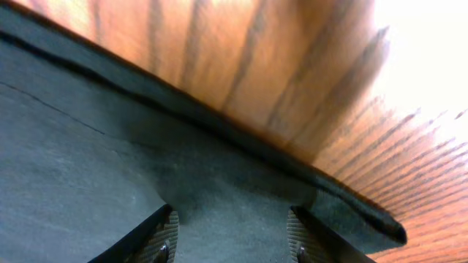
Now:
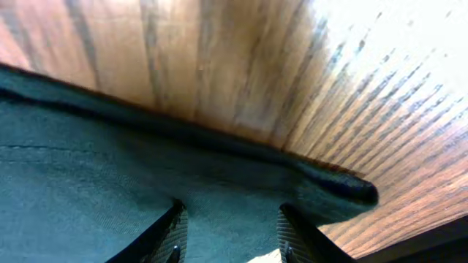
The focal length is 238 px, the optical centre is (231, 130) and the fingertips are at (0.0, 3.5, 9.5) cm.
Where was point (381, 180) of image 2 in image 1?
[414, 218]
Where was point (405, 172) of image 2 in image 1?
[439, 216]
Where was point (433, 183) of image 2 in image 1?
[460, 230]
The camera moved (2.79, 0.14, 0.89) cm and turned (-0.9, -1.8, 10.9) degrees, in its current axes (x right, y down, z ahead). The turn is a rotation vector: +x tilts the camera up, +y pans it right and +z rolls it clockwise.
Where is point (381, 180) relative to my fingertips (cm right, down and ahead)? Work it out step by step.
In image 1: (414, 218)
Lens distortion: small
Corrected for the turn = (414, 218) rotated by (0.9, 1.8, -10.9) degrees = (439, 178)
Parallax in x = 439 - 381 = 58 px
Pixels from centre = 439 - 231 = 208 px
Depth = (focal length × move right - pixels from centre × move ahead) / parallax = (238 × 2.79 - 208 × 0.89) / 58 = (664.02 - 185.12) / 58 = 478.9 / 58 = 8.3 cm
Right of the camera = (x - centre x) × depth / focal length = (381 - 231) × 8.3 / 238 = 5.2 cm
Down from the camera = (y - centre y) × depth / focal length = (180 - 130) × 8.3 / 238 = 1.7 cm
Offset = (right, down, depth) - fingertips = (5.2, 1.7, 8.3) - (0.0, 3.5, 9.5) = (5.2, -1.8, -1.2) cm
Between the fingers? no
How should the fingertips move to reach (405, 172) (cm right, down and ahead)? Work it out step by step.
In image 1: (439, 216)
Lens distortion: small
Corrected for the turn = (439, 216) rotated by (0.9, 1.8, -10.9) degrees = (464, 172)
Parallax in x = 464 - 405 = 59 px
Pixels from centre = 464 - 231 = 233 px
Depth = (focal length × move right - pixels from centre × move ahead) / parallax = (238 × 2.79 - 233 × 0.89) / 59 = (664.02 - 207.37) / 59 = 456.65 / 59 = 7.7 cm
Right of the camera = (x - centre x) × depth / focal length = (405 - 231) × 7.7 / 238 = 5.6 cm
Down from the camera = (y - centre y) × depth / focal length = (172 - 130) × 7.7 / 238 = 1.4 cm
Offset = (right, down, depth) - fingertips = (5.6, 1.4, 7.7) - (0.0, 3.5, 9.5) = (5.6, -2.1, -1.8) cm
Between the fingers? no
